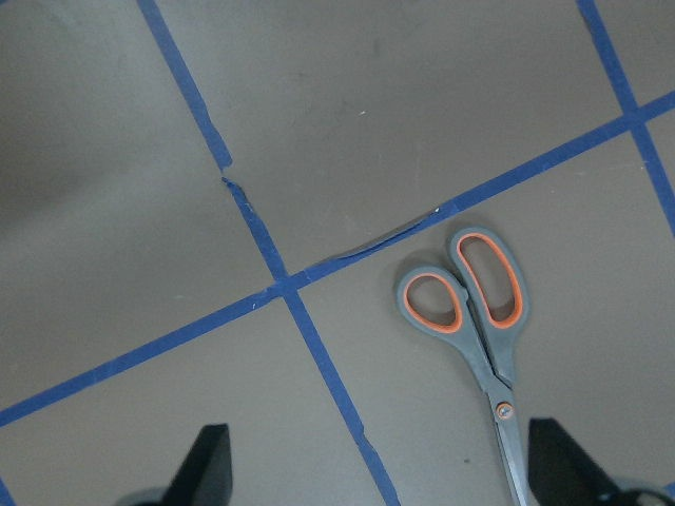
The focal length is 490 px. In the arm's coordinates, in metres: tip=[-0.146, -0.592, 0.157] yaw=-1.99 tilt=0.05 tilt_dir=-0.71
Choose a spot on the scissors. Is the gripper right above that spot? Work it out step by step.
Scissors: pixel (483, 337)
Going straight down, the gripper lands at: (357, 330)
Offset right in the picture ≈ 0.080 m
Offset up in the picture ≈ -0.005 m
Picture right, in the arm's axes = (cos(yaw), sin(yaw)) = (cos(-1.99), sin(-1.99)) = (-0.407, -0.913)
Picture up, in the arm's axes = (-sin(yaw), cos(yaw)) = (0.913, -0.407)
Move = offset right · picture right + offset up · picture up = 0.080 · (-0.407, -0.913) + (-0.005) · (0.913, -0.407) = (-0.037, -0.071) m
Target = tip + move = (-0.146, -0.592) + (-0.037, -0.071) = (-0.183, -0.663) m
Distance to move = √((-0.037)² + (-0.071)²) = 0.080 m
Lined up (within 0.02 m)? 0.080 ≥ 0.02, so no
